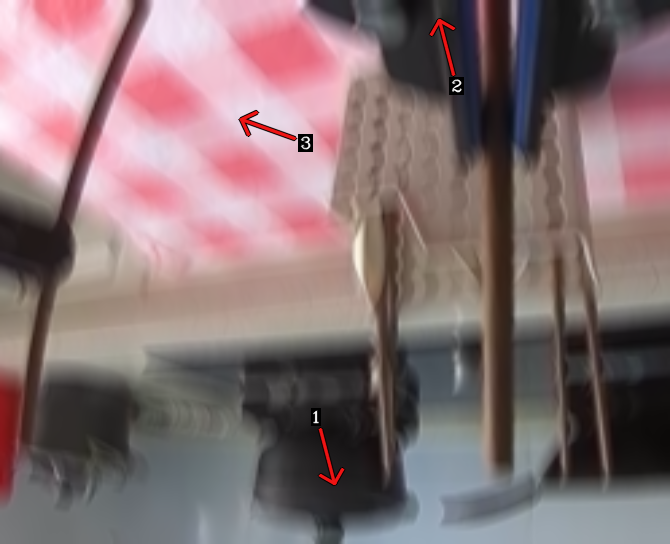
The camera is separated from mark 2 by 0.077 meters.
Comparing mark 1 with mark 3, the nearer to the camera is mark 3.
